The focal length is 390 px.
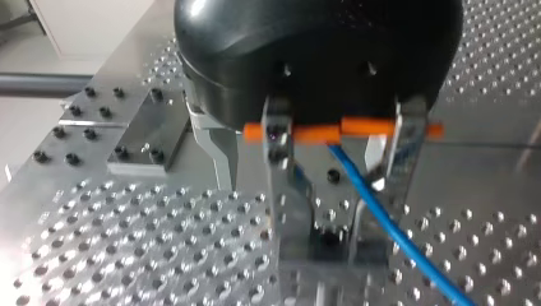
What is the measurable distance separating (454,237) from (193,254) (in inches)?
6.59

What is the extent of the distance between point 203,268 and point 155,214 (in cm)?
5.9

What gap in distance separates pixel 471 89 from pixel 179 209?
27.5 centimetres

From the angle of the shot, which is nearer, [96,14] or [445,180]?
[445,180]

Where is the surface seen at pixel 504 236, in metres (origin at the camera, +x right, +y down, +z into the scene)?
(0.145, 0.045, 0.246)

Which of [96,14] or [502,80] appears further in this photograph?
[96,14]

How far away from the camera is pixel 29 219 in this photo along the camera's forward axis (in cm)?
28.0

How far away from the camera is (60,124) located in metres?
0.36

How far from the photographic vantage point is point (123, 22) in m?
1.61

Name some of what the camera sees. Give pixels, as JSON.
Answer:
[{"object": "blue cable", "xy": [383, 212]}]

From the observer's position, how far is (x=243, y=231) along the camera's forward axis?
0.26m

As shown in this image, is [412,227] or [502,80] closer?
[412,227]

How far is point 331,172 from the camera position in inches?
11.35

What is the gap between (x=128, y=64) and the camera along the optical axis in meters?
0.42

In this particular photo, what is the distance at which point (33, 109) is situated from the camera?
5.164 ft

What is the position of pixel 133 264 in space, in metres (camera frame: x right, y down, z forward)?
(-0.091, 0.064, 0.249)

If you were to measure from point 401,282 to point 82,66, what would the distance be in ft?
6.10

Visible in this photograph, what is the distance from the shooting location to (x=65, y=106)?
1.344 feet
